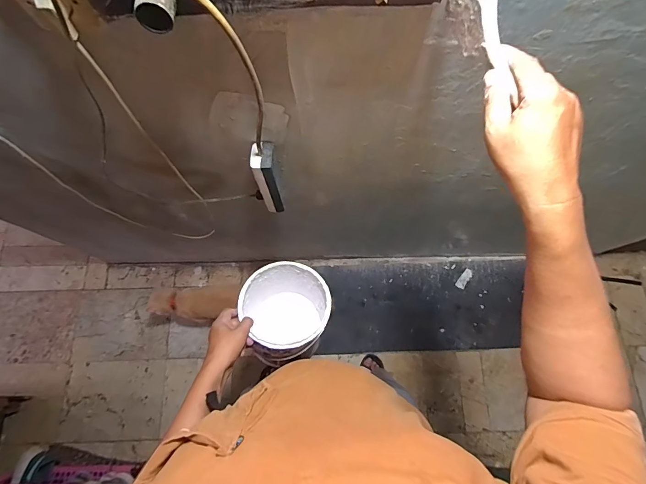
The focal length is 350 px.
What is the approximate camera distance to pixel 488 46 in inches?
13.63

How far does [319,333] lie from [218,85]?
0.476 m

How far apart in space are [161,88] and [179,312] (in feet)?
3.444

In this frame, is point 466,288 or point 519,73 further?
point 466,288

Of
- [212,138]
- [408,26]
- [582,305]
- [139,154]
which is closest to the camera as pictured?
[582,305]

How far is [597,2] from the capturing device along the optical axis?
41.6 cm

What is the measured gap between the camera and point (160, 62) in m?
0.487

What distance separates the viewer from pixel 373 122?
0.631m

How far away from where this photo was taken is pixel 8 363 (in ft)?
5.589

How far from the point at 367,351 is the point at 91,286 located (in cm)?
138.2

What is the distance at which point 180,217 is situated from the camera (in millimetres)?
1092

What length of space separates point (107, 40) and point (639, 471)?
28.16 inches

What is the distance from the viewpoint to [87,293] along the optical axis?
1723 millimetres

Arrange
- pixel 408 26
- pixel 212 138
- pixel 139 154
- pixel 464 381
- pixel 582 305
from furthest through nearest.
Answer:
pixel 464 381 → pixel 139 154 → pixel 212 138 → pixel 408 26 → pixel 582 305

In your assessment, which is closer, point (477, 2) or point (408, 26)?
point (477, 2)

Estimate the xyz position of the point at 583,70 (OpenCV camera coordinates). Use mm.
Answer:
(385, -253, 515)

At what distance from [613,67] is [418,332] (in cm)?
120.9

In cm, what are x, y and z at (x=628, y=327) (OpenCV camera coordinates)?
(131.5, 36.9, 150.3)

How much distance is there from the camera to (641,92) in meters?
0.566

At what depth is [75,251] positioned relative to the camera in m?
1.720

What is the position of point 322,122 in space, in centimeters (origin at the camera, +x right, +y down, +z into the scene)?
(0.0, -21.6, 63.2)

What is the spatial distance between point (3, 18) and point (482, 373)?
5.548 ft
